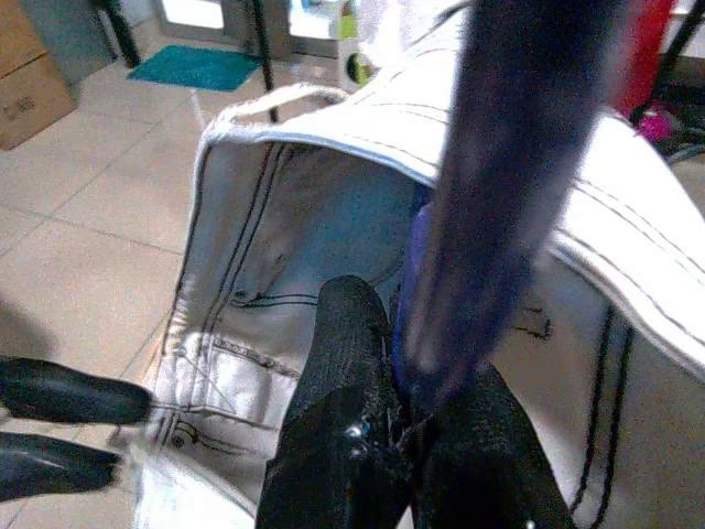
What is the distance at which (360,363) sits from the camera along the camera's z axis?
0.07 meters

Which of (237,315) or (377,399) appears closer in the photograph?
(377,399)

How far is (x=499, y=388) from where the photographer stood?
67 mm

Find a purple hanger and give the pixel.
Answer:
(501, 187)

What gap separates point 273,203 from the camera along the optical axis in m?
0.12

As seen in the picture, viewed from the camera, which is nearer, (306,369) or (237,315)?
(306,369)

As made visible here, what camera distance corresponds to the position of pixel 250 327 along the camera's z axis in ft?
0.46

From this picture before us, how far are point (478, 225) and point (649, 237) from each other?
0.04 m

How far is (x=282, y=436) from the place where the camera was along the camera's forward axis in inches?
2.44

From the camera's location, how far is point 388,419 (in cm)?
6.0

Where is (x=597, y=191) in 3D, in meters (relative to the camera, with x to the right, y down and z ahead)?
(0.048, -0.013, 0.086)

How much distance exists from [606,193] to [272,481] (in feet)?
0.26

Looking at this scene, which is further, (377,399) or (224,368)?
(224,368)

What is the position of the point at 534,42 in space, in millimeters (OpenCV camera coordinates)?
(21, -25, 50)

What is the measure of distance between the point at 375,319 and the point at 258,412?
0.292 ft

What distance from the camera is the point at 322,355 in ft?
0.22

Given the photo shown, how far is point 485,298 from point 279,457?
38 mm

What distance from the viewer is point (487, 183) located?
60mm
